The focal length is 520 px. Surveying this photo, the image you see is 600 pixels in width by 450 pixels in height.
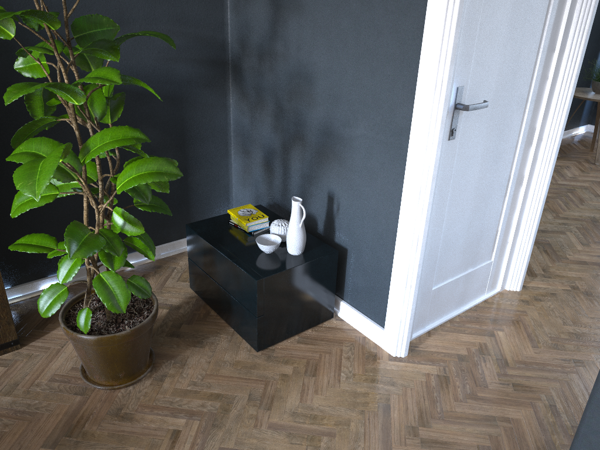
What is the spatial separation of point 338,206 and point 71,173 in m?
1.22

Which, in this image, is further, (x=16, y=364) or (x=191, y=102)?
(x=191, y=102)

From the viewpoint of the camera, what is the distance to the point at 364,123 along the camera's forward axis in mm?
2179

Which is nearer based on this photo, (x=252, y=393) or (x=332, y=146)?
(x=252, y=393)

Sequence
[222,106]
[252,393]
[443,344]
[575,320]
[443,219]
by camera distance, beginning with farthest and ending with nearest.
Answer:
[222,106], [575,320], [443,344], [443,219], [252,393]

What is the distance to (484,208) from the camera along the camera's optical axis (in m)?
2.47

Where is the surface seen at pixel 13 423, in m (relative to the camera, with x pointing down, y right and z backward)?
(0.71, -1.07, -1.94)

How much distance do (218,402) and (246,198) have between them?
137 centimetres

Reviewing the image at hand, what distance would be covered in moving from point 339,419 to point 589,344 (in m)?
1.33

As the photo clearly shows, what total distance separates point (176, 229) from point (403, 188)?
5.10 ft

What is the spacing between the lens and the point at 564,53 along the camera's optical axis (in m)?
2.34

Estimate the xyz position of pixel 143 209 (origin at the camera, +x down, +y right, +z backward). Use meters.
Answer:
(-0.09, -0.61, -2.01)

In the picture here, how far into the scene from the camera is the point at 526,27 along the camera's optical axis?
2.13 metres

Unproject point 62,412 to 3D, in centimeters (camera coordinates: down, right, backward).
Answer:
(69, -91, -200)

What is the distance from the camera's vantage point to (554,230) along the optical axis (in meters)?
3.60

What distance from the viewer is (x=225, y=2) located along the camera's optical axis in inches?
108

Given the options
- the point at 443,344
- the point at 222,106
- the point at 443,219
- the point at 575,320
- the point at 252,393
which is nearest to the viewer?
the point at 252,393

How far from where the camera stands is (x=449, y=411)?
207 centimetres

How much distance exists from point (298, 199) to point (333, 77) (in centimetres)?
55

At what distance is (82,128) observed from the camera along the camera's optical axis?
2536 millimetres

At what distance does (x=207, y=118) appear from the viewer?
294 centimetres

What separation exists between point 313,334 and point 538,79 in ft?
5.08

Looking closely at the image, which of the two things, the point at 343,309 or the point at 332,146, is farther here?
the point at 343,309
